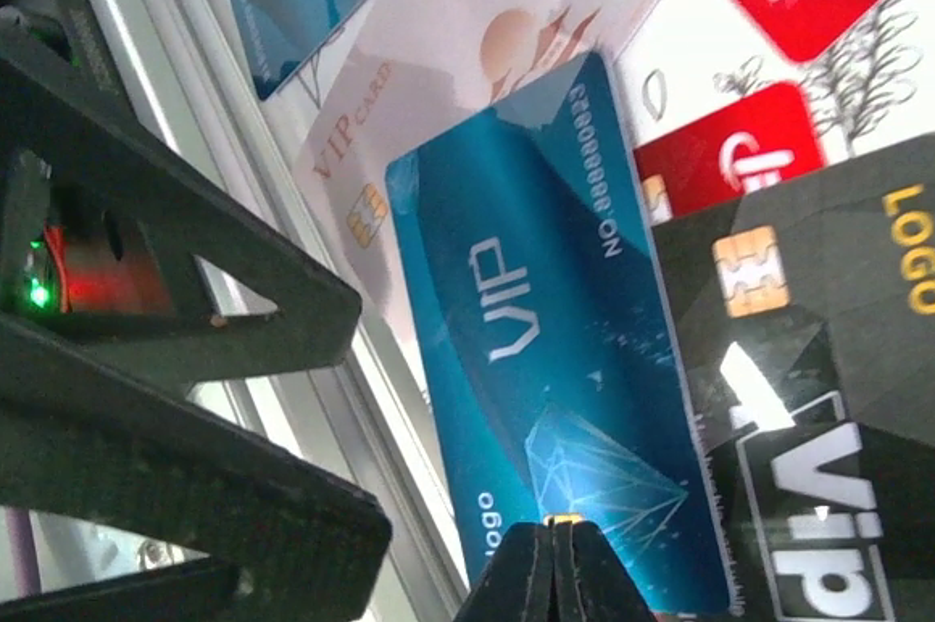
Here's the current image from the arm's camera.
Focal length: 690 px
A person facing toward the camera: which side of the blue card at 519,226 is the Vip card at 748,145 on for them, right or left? Left.
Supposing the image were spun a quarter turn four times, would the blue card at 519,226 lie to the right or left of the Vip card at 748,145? Left.
